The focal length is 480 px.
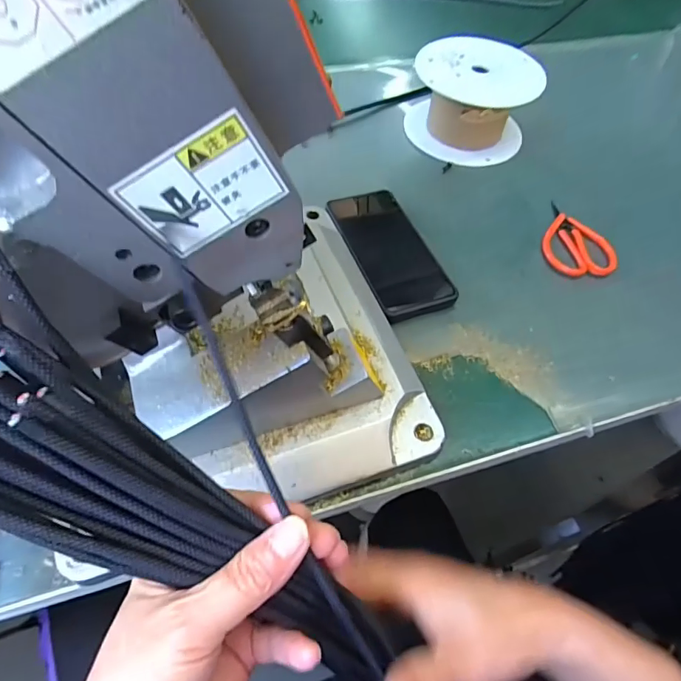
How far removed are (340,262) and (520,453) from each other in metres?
0.225

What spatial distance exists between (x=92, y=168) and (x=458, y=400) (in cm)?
32.1

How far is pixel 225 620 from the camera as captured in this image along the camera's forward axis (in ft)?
0.567

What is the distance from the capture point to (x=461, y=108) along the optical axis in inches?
22.21

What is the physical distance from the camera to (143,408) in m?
0.309

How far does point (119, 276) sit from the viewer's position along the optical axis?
187mm

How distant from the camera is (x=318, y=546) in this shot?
19.9cm

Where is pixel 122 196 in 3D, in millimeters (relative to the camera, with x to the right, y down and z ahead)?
(-73, -48, 161)

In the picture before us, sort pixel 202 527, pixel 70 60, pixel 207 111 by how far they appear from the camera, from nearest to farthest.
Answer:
pixel 70 60, pixel 207 111, pixel 202 527

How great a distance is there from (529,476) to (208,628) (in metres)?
1.229

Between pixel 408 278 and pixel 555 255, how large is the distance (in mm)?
174

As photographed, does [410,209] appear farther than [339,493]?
Yes

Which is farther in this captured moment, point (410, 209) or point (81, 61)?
point (410, 209)

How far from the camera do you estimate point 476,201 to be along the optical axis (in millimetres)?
557

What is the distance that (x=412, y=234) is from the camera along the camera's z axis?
49.2 centimetres

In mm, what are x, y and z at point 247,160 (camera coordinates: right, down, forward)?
(-32, -62, 168)

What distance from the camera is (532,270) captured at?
49.0 cm

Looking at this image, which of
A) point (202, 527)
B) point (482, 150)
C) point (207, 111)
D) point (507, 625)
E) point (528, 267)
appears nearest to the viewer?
point (207, 111)

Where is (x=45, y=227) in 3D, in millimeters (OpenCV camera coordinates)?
(-98, -37, 161)

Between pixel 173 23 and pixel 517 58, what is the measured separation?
58.6cm

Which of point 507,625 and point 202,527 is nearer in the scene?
point 202,527

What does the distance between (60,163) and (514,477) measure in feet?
4.329

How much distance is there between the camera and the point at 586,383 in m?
0.415
